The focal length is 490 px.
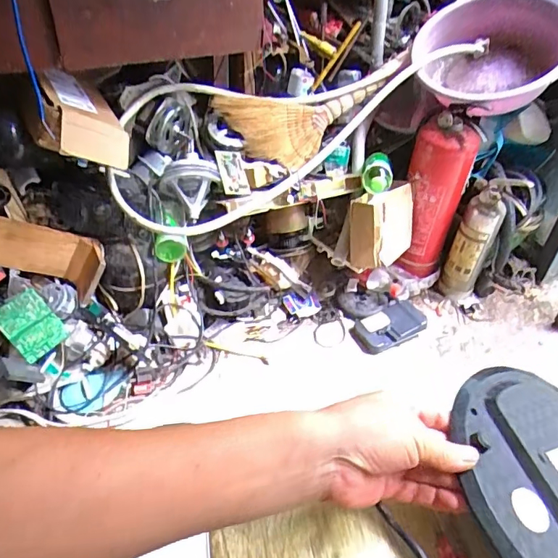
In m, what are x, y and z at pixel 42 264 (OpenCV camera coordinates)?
(-0.508, -0.032, 1.056)

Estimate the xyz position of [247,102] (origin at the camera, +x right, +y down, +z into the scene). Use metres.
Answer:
(-0.073, -0.410, 1.143)

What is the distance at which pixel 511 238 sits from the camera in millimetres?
1275

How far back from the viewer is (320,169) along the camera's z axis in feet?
3.912

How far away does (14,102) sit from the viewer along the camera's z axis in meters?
0.887

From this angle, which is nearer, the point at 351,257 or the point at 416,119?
the point at 351,257

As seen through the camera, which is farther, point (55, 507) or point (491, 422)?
point (491, 422)

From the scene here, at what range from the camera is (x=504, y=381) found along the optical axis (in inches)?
17.48

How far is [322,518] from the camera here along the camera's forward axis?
15.92 inches

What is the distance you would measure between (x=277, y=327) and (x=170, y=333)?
0.264 meters

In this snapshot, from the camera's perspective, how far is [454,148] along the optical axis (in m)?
1.143

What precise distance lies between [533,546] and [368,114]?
40.21 inches

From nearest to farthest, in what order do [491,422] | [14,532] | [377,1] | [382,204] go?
[14,532]
[491,422]
[382,204]
[377,1]

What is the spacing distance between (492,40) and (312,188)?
60.0cm

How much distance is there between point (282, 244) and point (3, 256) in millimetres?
614

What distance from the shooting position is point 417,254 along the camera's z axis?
1.298 meters

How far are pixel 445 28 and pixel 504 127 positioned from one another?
11.48 inches

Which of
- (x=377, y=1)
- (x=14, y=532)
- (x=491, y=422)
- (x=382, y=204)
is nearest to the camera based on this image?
(x=14, y=532)

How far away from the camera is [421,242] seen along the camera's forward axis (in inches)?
50.15

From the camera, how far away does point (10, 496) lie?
272 millimetres

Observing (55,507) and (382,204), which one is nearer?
(55,507)

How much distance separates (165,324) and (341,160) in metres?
0.586

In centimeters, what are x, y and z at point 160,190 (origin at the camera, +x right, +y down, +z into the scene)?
(-27.4, -20.5, 113.6)
